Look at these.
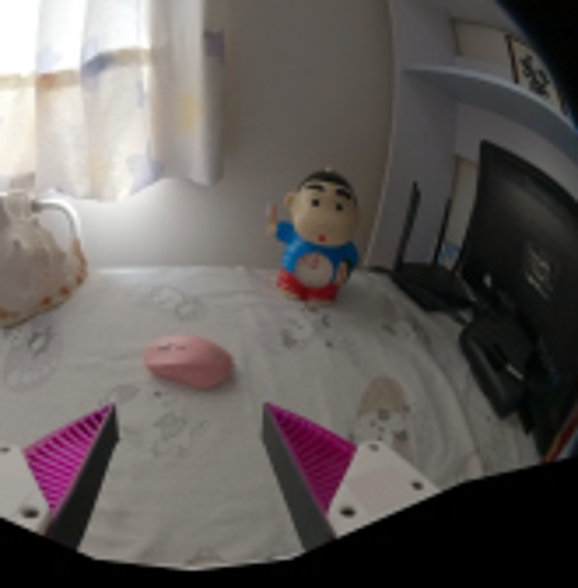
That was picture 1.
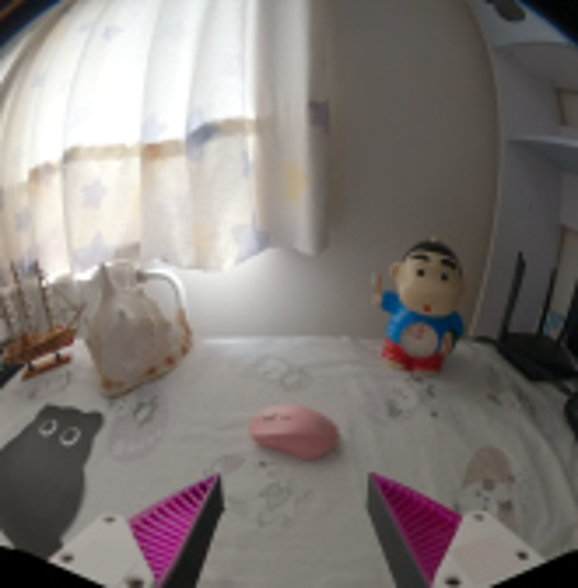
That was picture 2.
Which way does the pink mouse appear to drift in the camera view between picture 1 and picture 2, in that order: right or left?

right

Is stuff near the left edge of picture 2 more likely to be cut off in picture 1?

yes

